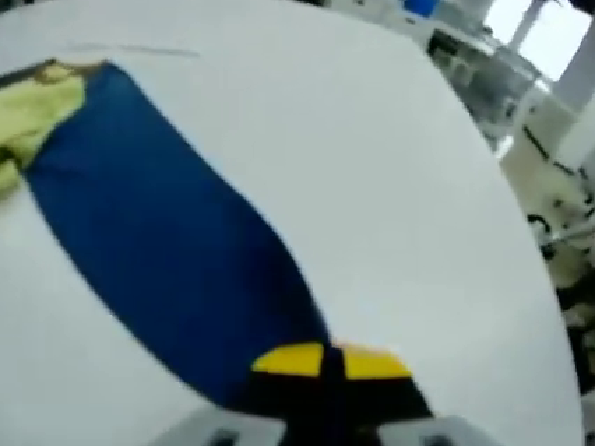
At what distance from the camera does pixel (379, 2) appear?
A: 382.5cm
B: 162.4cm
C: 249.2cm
B: 162.4cm
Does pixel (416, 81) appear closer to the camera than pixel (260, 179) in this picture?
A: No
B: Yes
A: No
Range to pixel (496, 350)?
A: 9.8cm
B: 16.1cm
B: 16.1cm
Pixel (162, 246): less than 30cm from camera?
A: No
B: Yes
B: Yes
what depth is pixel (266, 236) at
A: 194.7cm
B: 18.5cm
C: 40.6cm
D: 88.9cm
B: 18.5cm
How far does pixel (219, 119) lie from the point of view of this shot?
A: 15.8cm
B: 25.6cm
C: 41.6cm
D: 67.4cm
B: 25.6cm
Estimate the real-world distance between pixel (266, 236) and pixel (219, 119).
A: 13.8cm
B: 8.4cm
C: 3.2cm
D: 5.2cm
A: 13.8cm
